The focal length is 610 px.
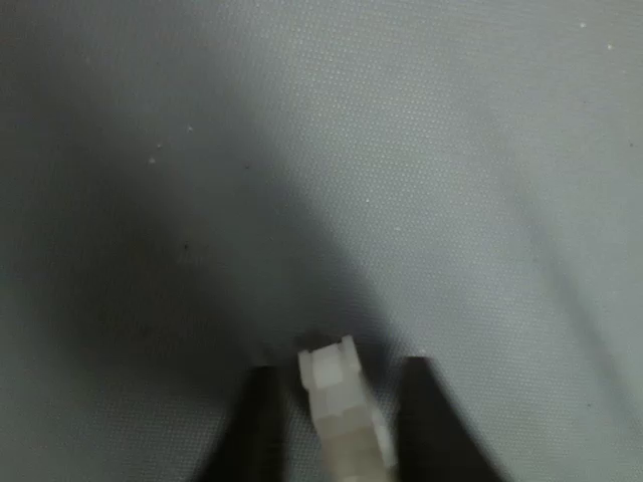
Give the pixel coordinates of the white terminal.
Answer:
[342, 411]

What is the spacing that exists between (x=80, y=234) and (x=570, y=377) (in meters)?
0.10

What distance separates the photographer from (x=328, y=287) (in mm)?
118

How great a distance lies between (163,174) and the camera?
11.0 cm

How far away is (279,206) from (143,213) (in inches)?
0.97

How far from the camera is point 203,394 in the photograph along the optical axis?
3.98 inches

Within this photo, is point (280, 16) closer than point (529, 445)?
No

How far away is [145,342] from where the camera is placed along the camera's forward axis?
116 millimetres

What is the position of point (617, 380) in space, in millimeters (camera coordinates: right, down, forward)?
(62, 29, 131)

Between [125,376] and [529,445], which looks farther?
[125,376]

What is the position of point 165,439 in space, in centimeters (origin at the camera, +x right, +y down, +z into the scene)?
(-2.3, 2.9, 9.1)

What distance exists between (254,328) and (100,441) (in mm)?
37

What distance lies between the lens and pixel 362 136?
112 mm

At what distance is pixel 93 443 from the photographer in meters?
0.12

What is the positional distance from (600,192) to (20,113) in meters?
0.11

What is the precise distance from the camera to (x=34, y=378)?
0.379 ft

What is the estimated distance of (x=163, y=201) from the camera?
111mm
